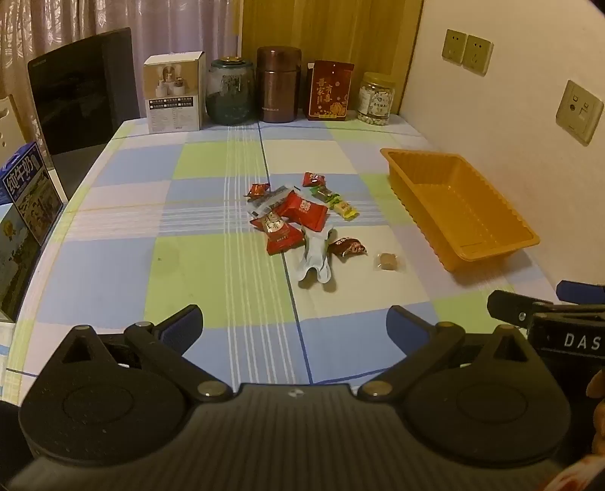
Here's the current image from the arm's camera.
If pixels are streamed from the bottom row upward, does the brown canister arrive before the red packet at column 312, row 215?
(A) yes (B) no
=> B
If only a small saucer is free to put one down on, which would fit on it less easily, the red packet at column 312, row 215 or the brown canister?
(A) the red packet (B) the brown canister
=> B
